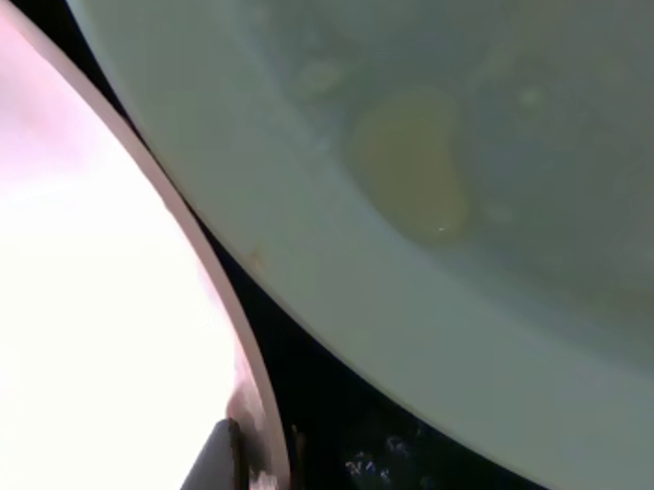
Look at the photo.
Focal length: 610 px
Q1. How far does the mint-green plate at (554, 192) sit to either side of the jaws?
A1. right: 40 mm

